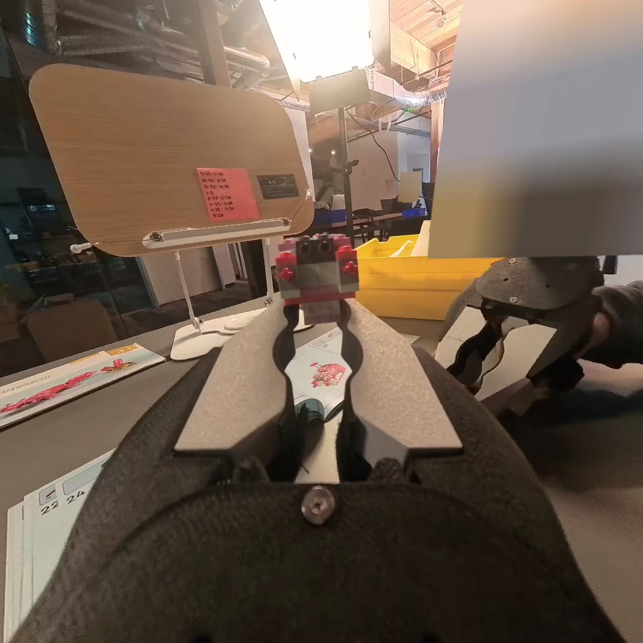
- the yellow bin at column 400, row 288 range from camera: 41 cm
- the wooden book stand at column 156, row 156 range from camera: 37 cm
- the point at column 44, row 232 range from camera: 367 cm
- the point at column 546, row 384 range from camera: 23 cm
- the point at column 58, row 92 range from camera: 32 cm
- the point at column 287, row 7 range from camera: 59 cm
